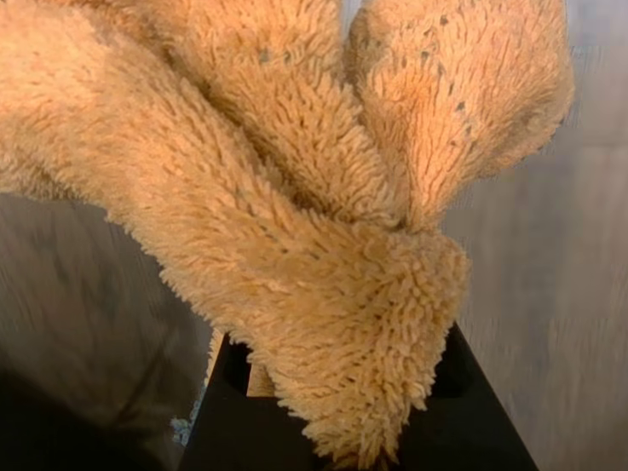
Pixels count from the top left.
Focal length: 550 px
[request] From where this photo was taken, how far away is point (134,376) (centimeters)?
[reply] Close to 51.4cm.
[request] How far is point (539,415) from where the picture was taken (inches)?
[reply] Around 21.4in.
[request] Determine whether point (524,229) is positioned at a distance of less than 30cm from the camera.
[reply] no
